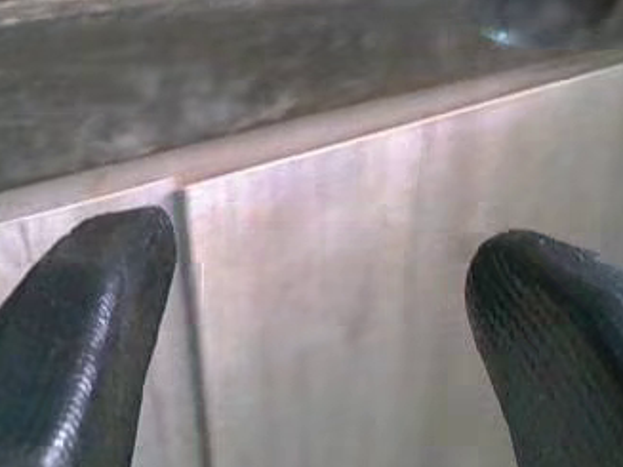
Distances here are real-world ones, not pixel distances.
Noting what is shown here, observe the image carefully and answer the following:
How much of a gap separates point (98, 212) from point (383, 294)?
0.205m

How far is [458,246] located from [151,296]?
44.5 cm

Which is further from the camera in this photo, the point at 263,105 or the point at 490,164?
the point at 490,164

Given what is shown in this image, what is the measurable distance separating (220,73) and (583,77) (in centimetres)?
26.4

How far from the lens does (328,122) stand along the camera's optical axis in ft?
1.372

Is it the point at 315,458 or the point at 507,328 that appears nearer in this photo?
the point at 507,328

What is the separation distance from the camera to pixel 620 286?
7.9cm

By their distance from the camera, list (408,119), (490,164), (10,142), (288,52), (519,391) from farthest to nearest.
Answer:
(490,164) > (408,119) > (288,52) > (10,142) > (519,391)

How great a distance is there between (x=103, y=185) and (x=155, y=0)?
91 mm

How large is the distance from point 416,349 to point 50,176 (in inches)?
11.69

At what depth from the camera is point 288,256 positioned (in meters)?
0.443

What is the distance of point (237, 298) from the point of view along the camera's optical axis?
437 millimetres

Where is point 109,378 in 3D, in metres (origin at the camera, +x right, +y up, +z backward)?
(-0.018, -0.013, -0.069)

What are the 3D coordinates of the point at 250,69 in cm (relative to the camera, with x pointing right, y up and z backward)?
(-3.1, 8.0, -37.5)

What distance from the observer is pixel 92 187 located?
14.28 inches

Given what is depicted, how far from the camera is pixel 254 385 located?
1.570ft

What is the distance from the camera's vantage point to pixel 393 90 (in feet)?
1.412

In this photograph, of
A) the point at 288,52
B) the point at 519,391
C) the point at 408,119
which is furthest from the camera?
the point at 408,119

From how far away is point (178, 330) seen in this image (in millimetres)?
431

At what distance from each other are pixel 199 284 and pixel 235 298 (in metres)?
0.027

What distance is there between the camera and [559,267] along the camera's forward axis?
8.5 centimetres

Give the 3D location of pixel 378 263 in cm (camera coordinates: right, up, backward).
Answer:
(4.0, -1.9, -48.6)

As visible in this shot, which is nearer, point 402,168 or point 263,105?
point 263,105
